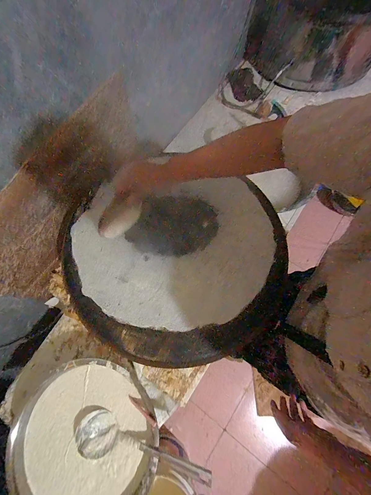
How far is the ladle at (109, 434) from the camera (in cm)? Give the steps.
Endpoints: (75, 440), (211, 471)
Actual size ≈ 35.9 cm
Size in pixels = √((211 − 75)² + (471 − 440)²) = 139 px
Focal length ≈ 220 px
Depth = focal length × actual size / size in pixels = 220 × 35.9 / 139 = 56.8 cm
